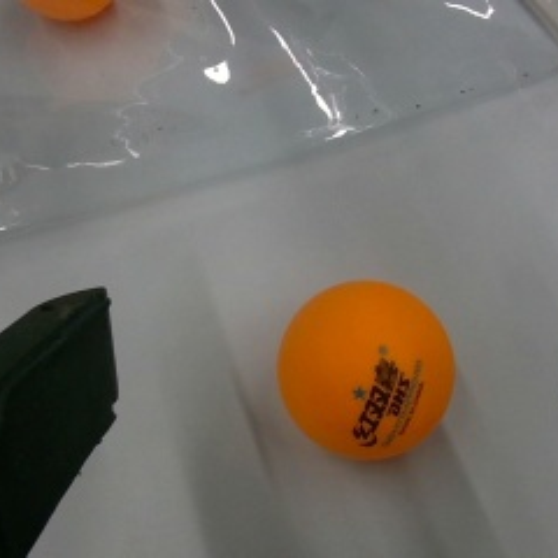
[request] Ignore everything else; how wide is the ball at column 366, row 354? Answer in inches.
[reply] 1.4
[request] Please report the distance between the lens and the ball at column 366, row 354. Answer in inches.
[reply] 3.9
